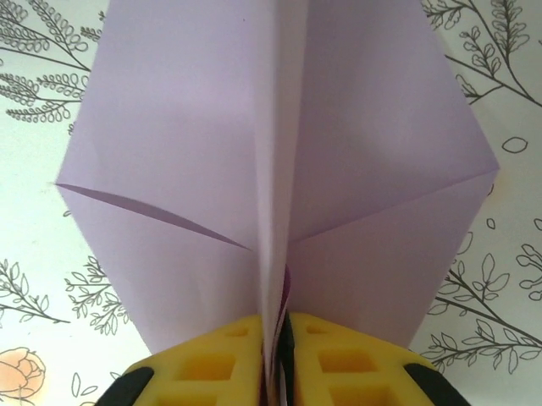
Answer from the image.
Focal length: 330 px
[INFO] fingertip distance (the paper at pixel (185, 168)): 52 mm.
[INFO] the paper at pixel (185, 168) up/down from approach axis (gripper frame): 42 mm up.
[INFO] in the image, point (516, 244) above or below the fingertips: Above.
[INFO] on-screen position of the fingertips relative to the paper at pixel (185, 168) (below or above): Below.
